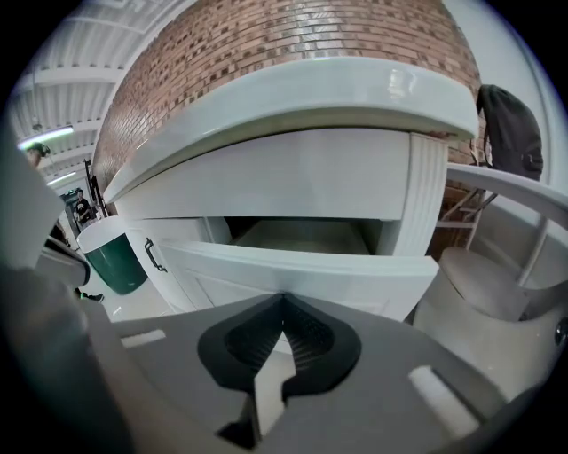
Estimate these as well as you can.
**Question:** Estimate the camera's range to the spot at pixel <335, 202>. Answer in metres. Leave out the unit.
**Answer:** 0.131

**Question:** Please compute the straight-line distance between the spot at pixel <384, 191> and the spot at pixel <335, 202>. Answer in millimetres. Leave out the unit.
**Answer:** 52

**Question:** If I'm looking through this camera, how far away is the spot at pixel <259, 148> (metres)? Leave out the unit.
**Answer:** 0.124

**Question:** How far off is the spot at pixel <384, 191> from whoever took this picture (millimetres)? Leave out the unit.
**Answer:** 112

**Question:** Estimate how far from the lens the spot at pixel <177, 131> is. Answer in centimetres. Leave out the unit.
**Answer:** 10.6

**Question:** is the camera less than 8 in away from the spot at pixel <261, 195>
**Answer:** yes

